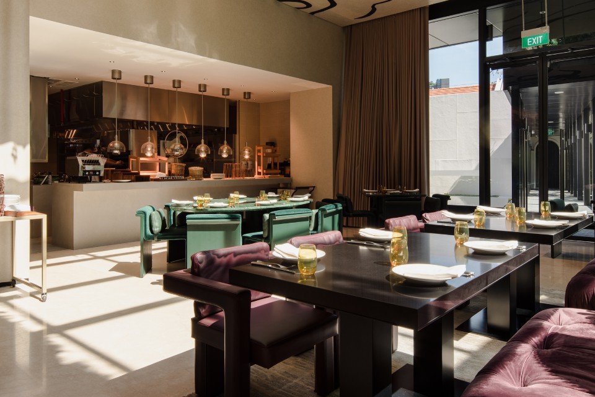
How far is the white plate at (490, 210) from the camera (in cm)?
450.0
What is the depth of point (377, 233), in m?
2.83
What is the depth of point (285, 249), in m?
2.18
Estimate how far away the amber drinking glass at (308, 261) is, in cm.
188.7
